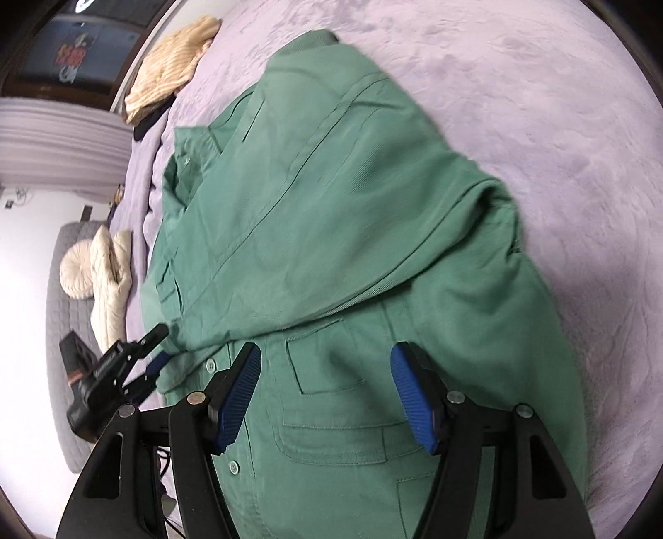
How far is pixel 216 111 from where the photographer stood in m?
0.258

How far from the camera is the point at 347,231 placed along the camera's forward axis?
0.132 m

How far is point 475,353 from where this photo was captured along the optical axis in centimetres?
9.0

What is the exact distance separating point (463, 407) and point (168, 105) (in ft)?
3.673

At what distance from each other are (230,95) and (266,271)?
25.5 centimetres

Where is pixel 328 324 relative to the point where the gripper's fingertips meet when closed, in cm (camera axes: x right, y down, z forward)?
(0.0, -1.1, 2.5)

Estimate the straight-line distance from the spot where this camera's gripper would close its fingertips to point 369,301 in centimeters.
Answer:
3.6

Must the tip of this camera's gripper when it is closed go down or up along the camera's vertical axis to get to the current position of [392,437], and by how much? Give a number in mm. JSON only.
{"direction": "down", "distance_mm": 46}

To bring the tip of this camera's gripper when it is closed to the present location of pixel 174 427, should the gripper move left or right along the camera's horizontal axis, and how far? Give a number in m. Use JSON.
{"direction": "left", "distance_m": 0.046}

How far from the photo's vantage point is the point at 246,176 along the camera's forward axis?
7.67 inches

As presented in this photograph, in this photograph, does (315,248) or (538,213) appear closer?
(538,213)

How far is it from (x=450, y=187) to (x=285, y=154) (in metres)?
0.120

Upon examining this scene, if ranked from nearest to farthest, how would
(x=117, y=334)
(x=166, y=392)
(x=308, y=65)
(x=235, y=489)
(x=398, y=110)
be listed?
(x=398, y=110) → (x=308, y=65) → (x=235, y=489) → (x=166, y=392) → (x=117, y=334)

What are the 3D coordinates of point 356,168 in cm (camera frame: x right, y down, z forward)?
(1.6, -5.9, 12.2)

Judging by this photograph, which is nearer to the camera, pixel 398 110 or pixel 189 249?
pixel 398 110

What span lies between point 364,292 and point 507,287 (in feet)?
0.230

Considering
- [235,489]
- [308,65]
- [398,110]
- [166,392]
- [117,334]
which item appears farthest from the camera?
[117,334]

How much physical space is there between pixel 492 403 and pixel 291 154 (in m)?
0.187

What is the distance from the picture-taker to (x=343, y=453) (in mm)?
132

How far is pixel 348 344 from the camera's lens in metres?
0.145

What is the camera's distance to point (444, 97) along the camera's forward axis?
0.350ft

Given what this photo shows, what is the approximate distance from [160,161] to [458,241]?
2.368 ft

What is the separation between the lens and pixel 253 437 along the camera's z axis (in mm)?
190

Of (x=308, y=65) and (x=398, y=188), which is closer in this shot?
(x=398, y=188)

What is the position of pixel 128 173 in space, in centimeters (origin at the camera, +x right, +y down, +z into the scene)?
(-92.3, -51.2, 84.2)

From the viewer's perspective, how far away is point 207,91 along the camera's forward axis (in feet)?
1.256

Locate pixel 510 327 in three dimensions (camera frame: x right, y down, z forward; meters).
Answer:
(0.074, 0.018, 0.082)
